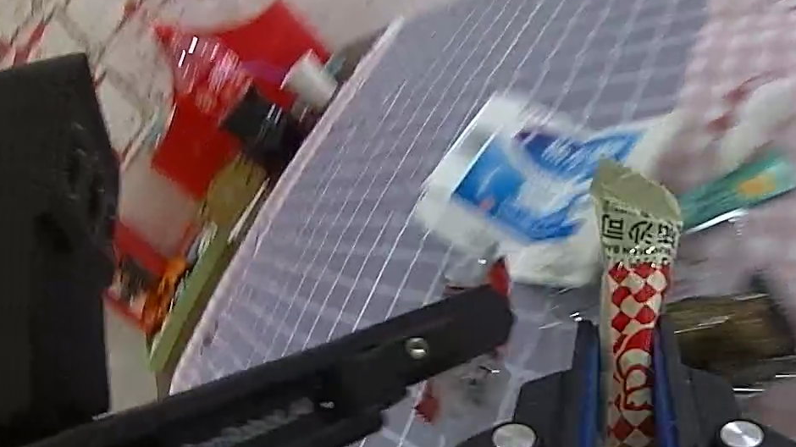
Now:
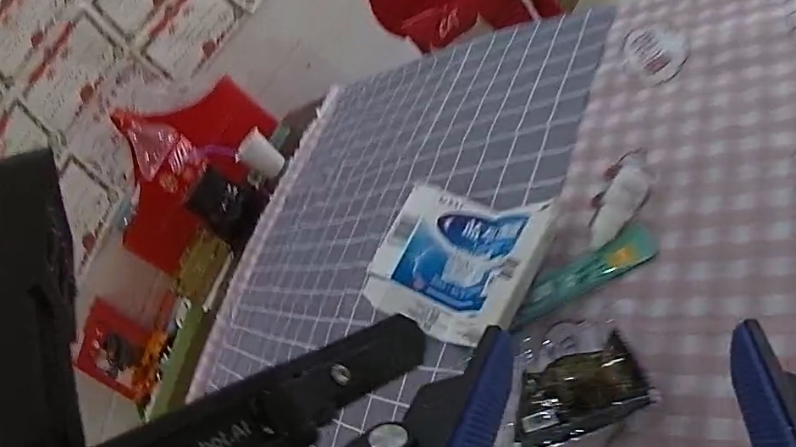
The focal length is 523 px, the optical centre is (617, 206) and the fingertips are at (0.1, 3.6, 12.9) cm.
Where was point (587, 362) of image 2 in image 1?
[717, 309]
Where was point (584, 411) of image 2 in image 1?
[713, 372]
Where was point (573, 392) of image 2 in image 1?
[699, 345]
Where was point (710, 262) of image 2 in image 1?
out of view
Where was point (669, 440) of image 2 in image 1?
out of view
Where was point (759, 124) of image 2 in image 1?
out of view
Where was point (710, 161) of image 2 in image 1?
out of view
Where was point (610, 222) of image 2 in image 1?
[741, 145]
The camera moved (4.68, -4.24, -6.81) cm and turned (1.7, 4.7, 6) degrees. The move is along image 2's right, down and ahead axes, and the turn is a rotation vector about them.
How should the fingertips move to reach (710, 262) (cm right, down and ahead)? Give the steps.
In image 1: out of view, so can't triangulate
Depth by eye ≈ 31.5 cm
Right of the camera = (x − centre x) × depth / focal length = (710 − 617) × 31.5 / 523 = 5.6 cm
Down from the camera = (y − centre y) × depth / focal length = (262 − 206) × 31.5 / 523 = 3.4 cm
From the fingertips = (right, down, depth) − fingertips = (5.6, 3.4, 31.5) − (0.1, 3.6, 12.9) = (5.5, -0.2, 18.6) cm
Between the fingers? no
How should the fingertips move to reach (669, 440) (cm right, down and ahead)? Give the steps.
In image 1: out of view, so can't triangulate
Depth by eye ≈ 26.3 cm
Right of the camera ≈ 2.8 cm
Down from the camera ≈ 12.7 cm
From the fingertips = (right, down, depth) − fingertips = (2.8, 12.7, 26.3) − (0.1, 3.6, 12.9) = (2.7, 9.1, 13.4) cm
Between the fingers? no
